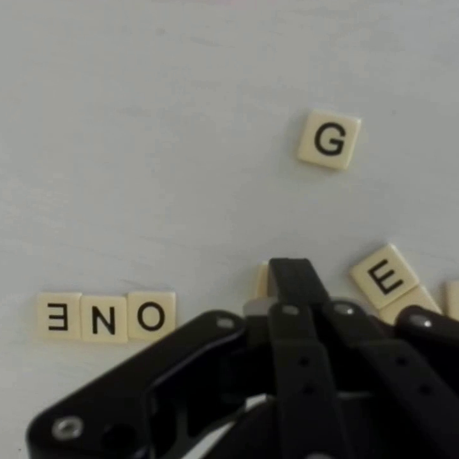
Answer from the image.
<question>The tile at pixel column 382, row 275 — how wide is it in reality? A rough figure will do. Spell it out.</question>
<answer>Two centimetres.</answer>
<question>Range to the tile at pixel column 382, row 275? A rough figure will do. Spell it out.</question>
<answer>Seventeen centimetres.</answer>
